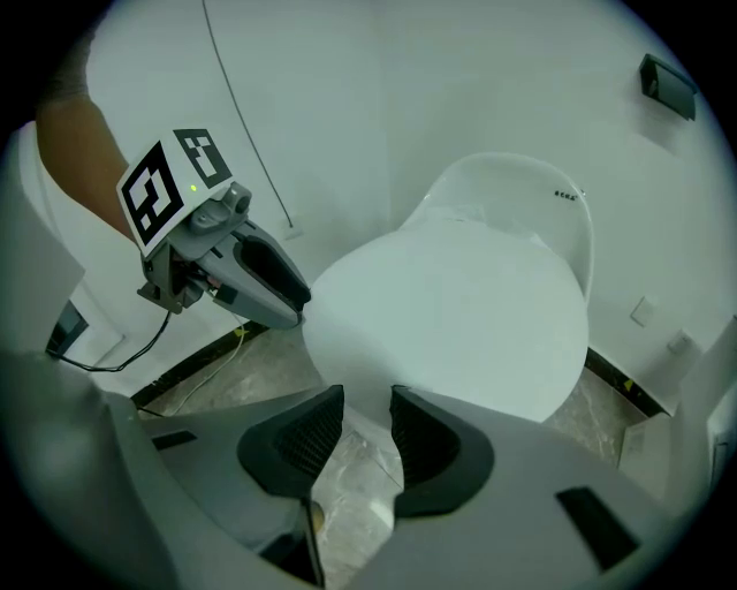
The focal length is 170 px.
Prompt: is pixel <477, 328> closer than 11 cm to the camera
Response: No.

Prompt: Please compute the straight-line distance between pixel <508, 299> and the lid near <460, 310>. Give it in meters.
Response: I'd say 0.061 m.

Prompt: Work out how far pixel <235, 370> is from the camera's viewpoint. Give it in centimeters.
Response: 57.8 cm or so.

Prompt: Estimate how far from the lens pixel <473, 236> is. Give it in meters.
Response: Around 0.254 m.

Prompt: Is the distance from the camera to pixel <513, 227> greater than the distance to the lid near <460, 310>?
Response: Yes.

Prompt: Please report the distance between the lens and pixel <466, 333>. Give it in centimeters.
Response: Around 14.2 cm.

